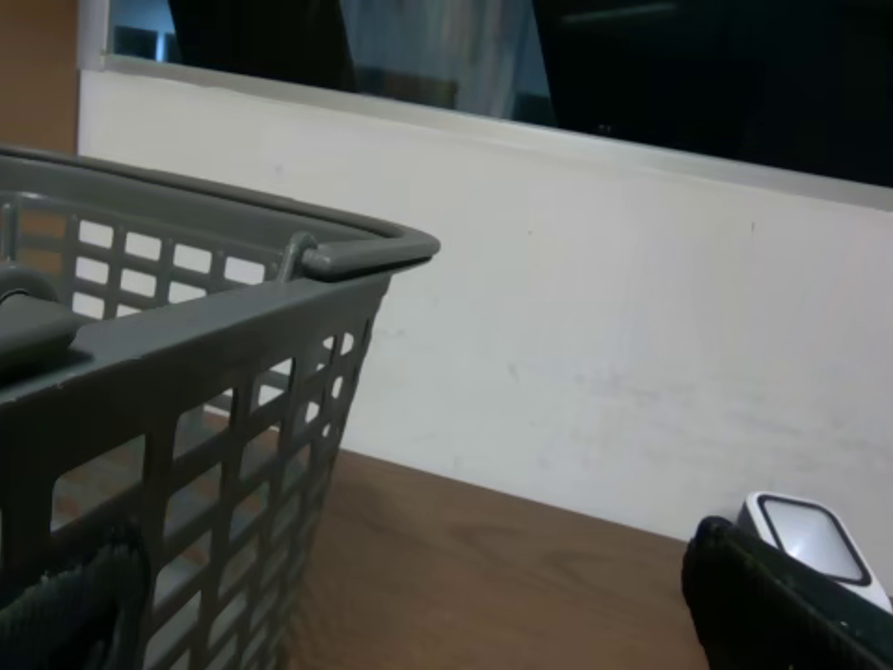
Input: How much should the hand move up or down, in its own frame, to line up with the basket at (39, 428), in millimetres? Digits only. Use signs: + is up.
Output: 27
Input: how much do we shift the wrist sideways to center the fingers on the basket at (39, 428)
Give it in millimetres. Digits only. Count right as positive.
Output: -48
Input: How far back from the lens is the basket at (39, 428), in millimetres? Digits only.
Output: 78
